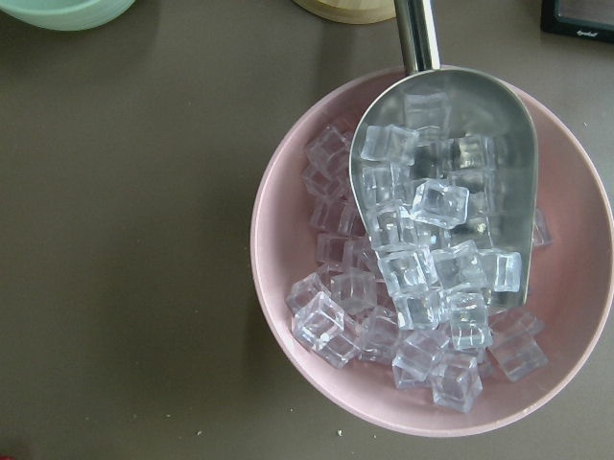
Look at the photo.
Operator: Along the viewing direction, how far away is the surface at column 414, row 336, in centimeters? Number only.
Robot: 25.2
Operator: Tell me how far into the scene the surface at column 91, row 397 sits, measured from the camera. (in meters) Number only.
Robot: 0.311
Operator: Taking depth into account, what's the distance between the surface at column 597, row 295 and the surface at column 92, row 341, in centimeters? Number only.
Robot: 32.5
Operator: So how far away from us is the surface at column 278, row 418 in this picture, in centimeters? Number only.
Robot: 31.6
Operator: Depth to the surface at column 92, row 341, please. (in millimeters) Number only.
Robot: 316
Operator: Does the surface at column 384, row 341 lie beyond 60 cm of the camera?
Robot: No.
